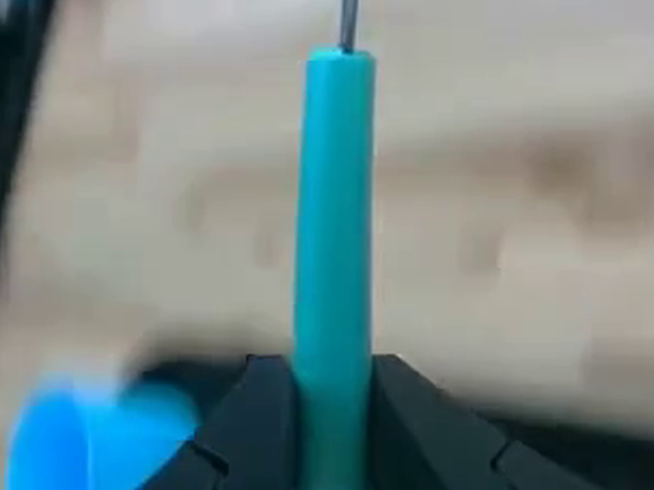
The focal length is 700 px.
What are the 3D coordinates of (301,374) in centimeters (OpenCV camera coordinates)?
(-0.4, 1.7, 9.2)

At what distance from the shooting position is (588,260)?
0.305m

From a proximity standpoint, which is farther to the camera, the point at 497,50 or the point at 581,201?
the point at 497,50

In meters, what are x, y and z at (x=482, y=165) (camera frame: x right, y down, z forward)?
(0.075, -0.038, 0.349)

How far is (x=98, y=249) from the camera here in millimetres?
552

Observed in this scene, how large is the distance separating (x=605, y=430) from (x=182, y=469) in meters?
0.253

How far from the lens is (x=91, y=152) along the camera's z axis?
0.596 meters

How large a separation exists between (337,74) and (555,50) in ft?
0.915

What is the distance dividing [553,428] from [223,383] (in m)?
0.194

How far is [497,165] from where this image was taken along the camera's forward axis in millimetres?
344

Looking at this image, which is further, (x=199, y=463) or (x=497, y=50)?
(x=497, y=50)

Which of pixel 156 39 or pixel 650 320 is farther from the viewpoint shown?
pixel 156 39

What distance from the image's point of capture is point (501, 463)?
72mm

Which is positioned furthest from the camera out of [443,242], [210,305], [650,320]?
[210,305]

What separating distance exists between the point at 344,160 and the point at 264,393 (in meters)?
0.031

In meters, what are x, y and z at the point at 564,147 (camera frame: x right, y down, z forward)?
(0.106, -0.043, 0.325)

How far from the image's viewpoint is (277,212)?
43.2 cm

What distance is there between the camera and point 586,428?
0.285 m

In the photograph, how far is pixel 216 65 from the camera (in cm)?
50.9

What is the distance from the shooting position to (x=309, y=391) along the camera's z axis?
0.091m

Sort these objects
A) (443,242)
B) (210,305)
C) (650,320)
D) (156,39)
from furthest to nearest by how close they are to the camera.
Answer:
(156,39) → (210,305) → (443,242) → (650,320)

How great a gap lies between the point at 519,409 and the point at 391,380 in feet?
0.754

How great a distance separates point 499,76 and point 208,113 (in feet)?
0.733
